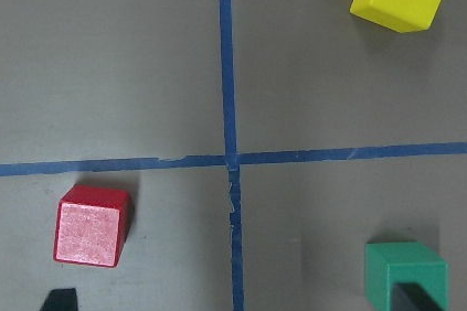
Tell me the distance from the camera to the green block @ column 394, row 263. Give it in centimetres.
39.9 centimetres
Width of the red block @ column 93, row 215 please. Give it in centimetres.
5.3 centimetres
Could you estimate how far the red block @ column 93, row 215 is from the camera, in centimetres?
38.6 centimetres
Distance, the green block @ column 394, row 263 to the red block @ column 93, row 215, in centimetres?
23.6 centimetres
